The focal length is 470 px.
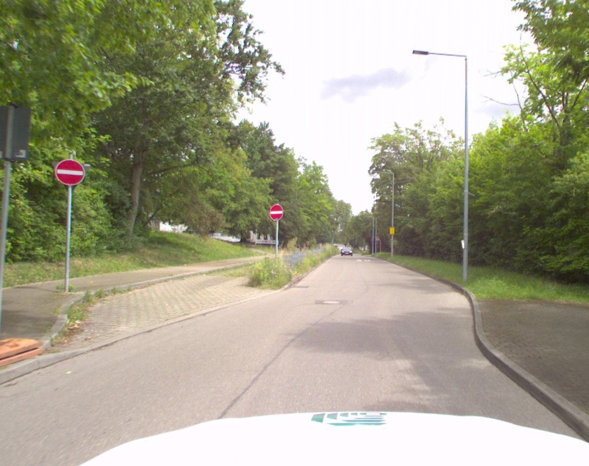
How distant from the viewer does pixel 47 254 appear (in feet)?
52.3

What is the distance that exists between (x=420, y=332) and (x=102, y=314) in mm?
6242

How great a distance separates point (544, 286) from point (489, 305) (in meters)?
3.53

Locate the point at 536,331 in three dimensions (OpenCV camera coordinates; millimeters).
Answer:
(3749, 1505, 6815)

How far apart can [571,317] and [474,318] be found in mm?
1753

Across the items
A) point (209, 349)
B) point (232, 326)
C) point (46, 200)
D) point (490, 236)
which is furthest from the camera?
point (490, 236)

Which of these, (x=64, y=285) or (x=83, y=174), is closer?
(x=83, y=174)

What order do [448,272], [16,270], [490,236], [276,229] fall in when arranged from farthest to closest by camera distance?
[276,229]
[490,236]
[448,272]
[16,270]

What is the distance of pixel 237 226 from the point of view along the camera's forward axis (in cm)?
5461

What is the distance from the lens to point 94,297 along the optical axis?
11371 millimetres

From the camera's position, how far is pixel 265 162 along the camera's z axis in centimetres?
7063

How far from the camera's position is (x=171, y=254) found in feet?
87.1

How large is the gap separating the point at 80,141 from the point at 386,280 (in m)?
13.5

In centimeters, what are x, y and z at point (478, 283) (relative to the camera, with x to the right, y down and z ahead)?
(599, 161, 1446)

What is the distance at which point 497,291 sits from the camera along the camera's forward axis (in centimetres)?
1166

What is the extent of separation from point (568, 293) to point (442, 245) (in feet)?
60.5

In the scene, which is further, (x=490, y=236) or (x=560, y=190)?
(x=490, y=236)

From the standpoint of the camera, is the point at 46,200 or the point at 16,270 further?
the point at 46,200

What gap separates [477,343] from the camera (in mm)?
6470

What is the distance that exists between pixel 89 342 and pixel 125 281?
7.94 meters

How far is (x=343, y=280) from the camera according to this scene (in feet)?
60.3

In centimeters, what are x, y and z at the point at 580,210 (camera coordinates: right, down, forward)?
(854, -67, 1303)

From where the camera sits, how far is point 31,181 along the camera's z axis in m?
14.7
